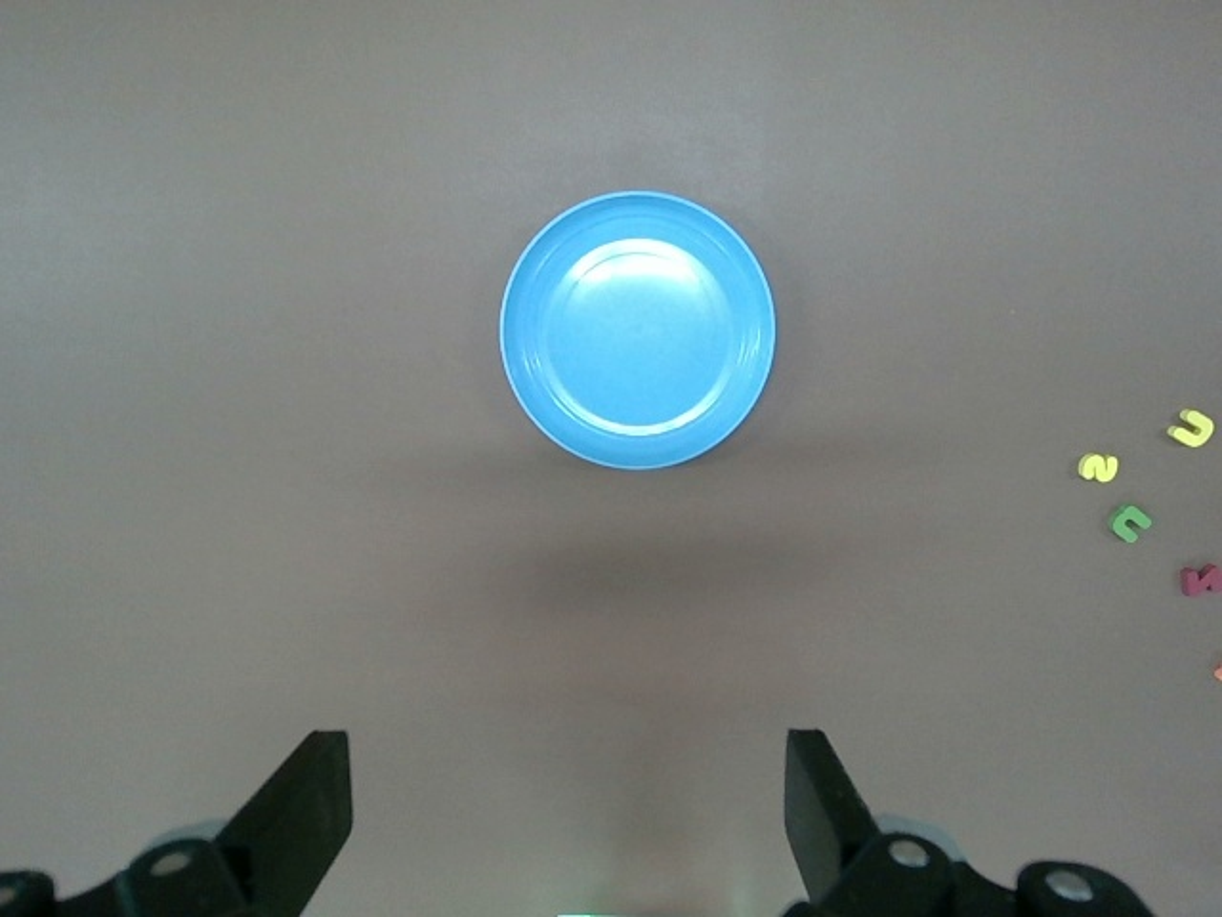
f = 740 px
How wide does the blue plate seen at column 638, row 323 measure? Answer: The width across the blue plate seen at column 638, row 323 works out to 7.7 inches.
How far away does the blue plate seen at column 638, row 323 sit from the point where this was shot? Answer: The blue plate seen at column 638, row 323 appears at a camera distance of 21.4 inches.
